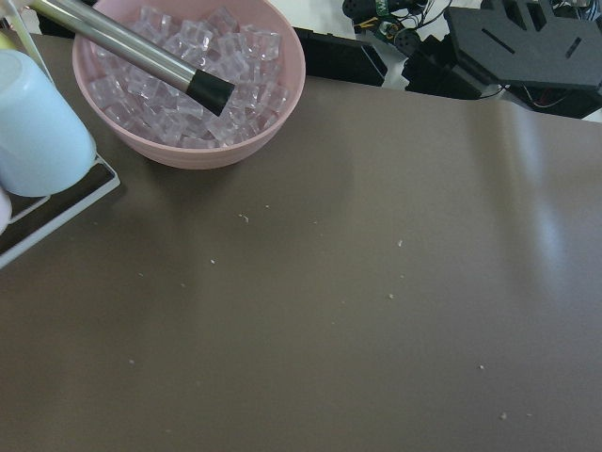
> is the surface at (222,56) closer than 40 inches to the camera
yes
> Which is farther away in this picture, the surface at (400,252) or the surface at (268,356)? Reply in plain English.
Depth comparison of the surface at (400,252) and the surface at (268,356): the farther is the surface at (400,252).
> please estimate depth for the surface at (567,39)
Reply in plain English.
Seen from the camera, the surface at (567,39) lies at a depth of 23.9 inches.
